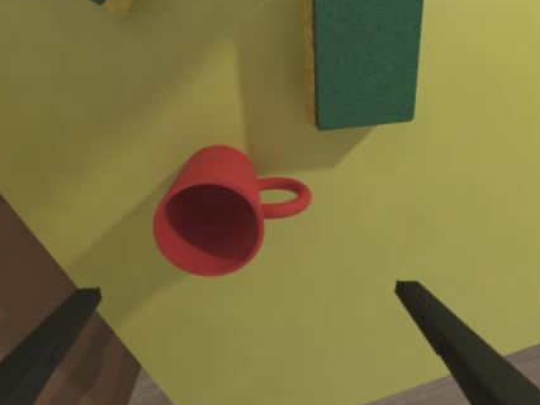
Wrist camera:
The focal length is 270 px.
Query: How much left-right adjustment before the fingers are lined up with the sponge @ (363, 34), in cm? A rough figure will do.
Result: Right by 8 centimetres
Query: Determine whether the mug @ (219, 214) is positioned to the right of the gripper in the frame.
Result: No
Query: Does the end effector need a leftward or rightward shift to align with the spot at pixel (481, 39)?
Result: Right
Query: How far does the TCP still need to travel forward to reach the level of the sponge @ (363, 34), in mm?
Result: About 114 millimetres
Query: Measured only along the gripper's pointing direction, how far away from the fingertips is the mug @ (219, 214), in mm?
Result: About 141 millimetres
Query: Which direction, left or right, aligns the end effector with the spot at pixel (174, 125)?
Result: Left
